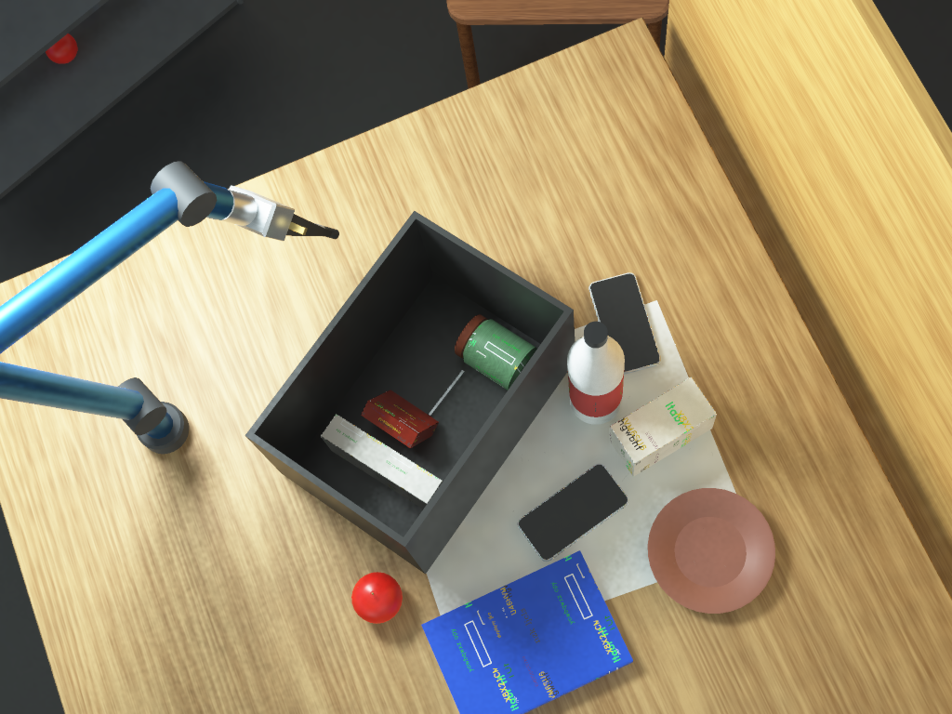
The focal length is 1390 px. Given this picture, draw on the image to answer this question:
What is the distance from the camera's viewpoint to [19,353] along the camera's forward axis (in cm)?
211.2

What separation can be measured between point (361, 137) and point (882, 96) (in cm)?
88.9

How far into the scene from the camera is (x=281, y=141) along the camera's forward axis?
3.192m

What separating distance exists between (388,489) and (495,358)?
9.66 inches

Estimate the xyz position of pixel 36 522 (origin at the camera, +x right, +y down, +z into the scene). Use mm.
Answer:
(-641, 242, 2028)

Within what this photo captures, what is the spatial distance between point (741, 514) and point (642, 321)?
0.316 metres

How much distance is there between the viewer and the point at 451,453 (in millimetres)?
2004

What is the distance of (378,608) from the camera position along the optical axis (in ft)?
6.194

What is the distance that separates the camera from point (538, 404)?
1.981 metres

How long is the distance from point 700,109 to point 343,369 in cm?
77.3

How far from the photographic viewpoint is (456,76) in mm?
3205

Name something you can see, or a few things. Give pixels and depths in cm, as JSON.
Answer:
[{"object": "jar", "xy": [494, 350], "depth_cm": 196.9}]

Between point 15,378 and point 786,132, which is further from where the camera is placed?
point 786,132

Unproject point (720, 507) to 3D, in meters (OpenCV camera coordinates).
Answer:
(0.342, 0.210, 1.941)

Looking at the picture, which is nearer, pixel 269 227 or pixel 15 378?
pixel 15 378

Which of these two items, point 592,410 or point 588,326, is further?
point 592,410

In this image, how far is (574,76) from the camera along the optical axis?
85.70 inches

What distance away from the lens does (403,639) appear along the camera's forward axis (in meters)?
1.932
